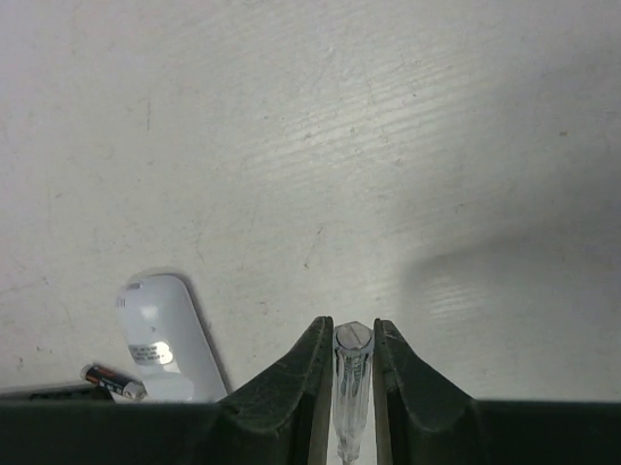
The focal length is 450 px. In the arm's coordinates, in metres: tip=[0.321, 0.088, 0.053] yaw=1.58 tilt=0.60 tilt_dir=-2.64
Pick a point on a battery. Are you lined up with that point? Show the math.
Battery: pixel (99, 374)
Spot straight below the gripper: (352, 326)
Offset right in the picture ≈ -0.181 m
Offset up in the picture ≈ -0.086 m
Picture right, in the arm's axes = (cos(yaw), sin(yaw)) = (cos(1.58), sin(1.58)) = (-0.009, 1.000)
Picture up, in the arm's axes = (-sin(yaw), cos(yaw)) = (-1.000, -0.009)
Move = offset right · picture right + offset up · picture up = -0.181 · (-0.009, 1.000) + (-0.086) · (-1.000, -0.009) = (0.088, -0.180) m
Goal = tip + move = (0.321, 0.088) + (0.088, -0.180) = (0.409, -0.092) m
Length of the move = √(0.088² + (-0.180)²) = 0.200 m
Lined up (within 0.02 m)? 0.200 ≥ 0.02, so no
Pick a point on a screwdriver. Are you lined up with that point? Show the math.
Screwdriver: pixel (352, 337)
Spot straight below the gripper: (352, 326)
Offset right in the picture ≈ 0.003 m
Offset up in the picture ≈ 0.002 m
Picture right, in the arm's axes = (cos(yaw), sin(yaw)) = (cos(1.58), sin(1.58)) = (-0.009, 1.000)
Picture up, in the arm's axes = (-sin(yaw), cos(yaw)) = (-1.000, -0.009)
Move = offset right · picture right + offset up · picture up = 0.003 · (-0.009, 1.000) + 0.002 · (-1.000, -0.009) = (-0.002, 0.003) m
Goal = tip + move = (0.321, 0.088) + (-0.002, 0.003) = (0.319, 0.091) m
Length of the move = √((-0.002)² + 0.003²) = 0.004 m
Lined up (within 0.02 m)? 0.004 < 0.02, so yes
